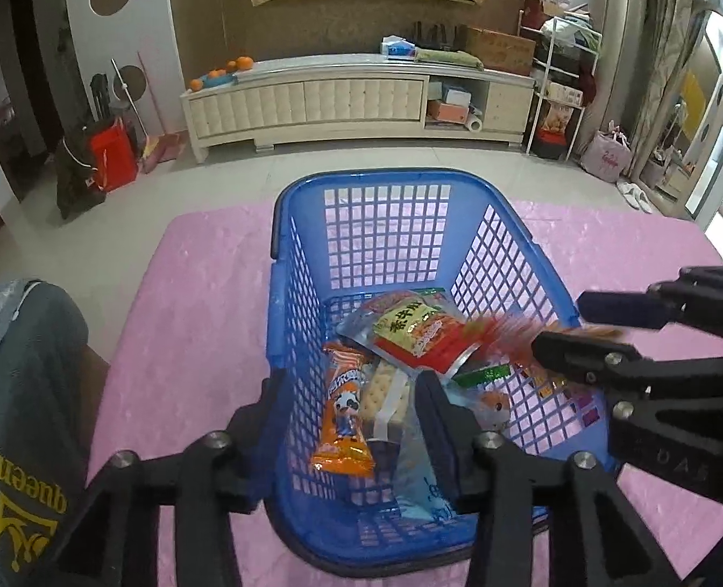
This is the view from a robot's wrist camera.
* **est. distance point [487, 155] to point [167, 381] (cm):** 164.6
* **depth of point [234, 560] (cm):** 4.6
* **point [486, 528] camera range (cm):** 5.1
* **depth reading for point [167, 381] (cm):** 26.6
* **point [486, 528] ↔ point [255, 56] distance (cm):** 191.3
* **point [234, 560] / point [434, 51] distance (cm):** 165.5
